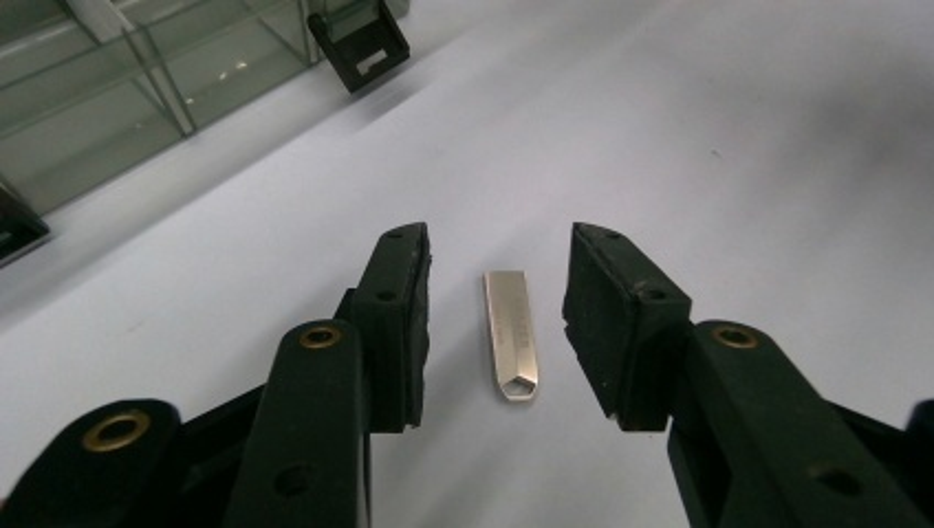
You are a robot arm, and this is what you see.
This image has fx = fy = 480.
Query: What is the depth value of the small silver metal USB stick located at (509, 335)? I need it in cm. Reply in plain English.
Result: It's about 13.8 cm away.
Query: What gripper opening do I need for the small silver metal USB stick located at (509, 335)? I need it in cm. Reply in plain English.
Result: I'd say 1.2 cm.
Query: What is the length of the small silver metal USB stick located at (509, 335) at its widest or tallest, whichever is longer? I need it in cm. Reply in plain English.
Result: around 3.8 cm
